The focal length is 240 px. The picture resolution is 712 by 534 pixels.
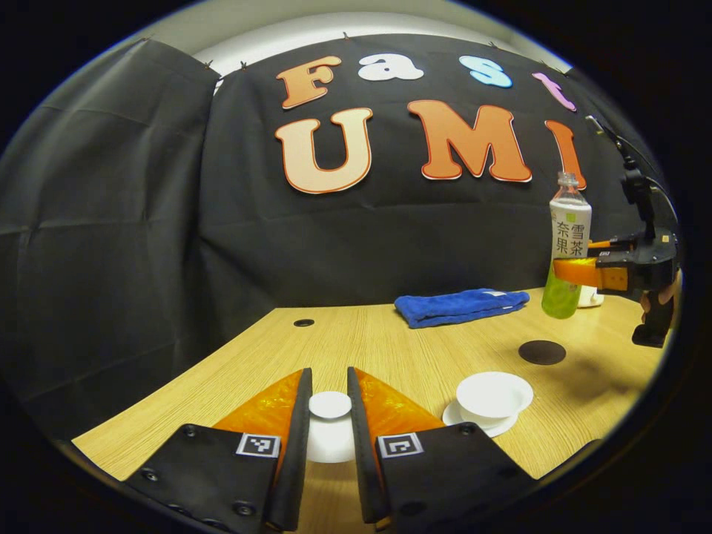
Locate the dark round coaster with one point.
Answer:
(541, 351)

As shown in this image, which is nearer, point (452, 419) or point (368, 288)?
point (452, 419)

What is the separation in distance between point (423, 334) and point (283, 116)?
899mm

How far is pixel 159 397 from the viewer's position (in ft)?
0.691

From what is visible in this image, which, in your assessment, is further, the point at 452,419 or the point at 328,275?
the point at 328,275

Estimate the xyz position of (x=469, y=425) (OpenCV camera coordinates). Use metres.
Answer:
(0.049, 0.071, 0.067)

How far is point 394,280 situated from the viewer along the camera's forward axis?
0.733 meters

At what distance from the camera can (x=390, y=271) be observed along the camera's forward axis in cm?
72.8

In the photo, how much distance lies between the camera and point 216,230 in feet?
2.316

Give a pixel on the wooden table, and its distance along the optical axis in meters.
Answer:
(370,348), 0.459 meters

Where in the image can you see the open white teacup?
(494, 393)

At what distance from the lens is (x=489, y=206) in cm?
63.6

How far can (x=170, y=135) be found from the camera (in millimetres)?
482

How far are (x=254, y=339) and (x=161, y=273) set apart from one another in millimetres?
316

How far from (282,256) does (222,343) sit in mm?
433

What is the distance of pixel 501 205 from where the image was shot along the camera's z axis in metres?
0.627

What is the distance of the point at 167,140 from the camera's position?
474 millimetres

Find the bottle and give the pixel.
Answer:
[567, 252]

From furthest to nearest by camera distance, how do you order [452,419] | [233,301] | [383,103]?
[233,301] > [383,103] > [452,419]

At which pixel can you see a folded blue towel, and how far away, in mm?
(459, 305), 593 mm

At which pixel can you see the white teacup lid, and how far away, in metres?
(329, 406), 0.100 metres

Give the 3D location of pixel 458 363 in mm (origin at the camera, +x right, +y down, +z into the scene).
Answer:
(187, 189, 362)

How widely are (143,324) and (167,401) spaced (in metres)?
0.297
